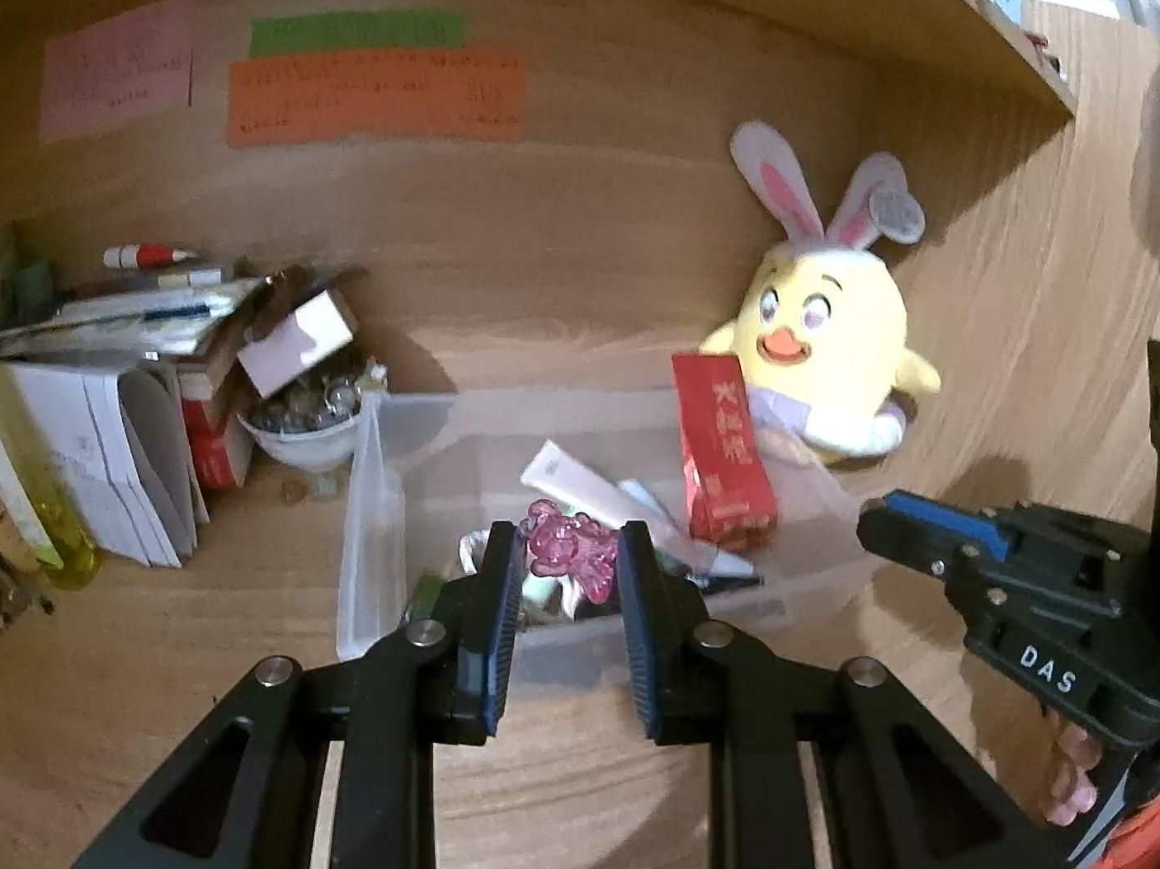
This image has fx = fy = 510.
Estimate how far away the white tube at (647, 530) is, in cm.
29.4
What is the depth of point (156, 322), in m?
0.20
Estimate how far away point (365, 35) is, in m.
0.24
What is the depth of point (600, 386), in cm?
45.2
